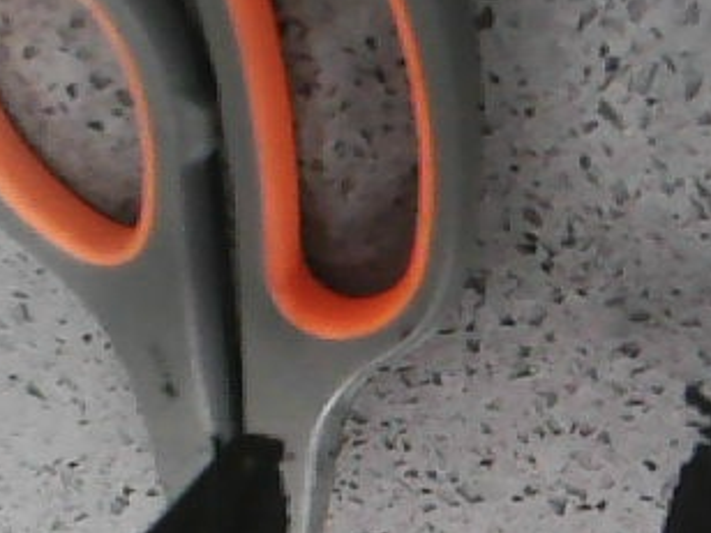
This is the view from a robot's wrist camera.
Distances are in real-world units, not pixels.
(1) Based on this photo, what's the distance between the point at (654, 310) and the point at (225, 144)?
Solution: 6.5 cm.
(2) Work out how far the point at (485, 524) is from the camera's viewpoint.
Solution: 18.0 cm.
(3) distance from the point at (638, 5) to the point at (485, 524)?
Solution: 8.4 cm.
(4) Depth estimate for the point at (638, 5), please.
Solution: 14.2 cm.
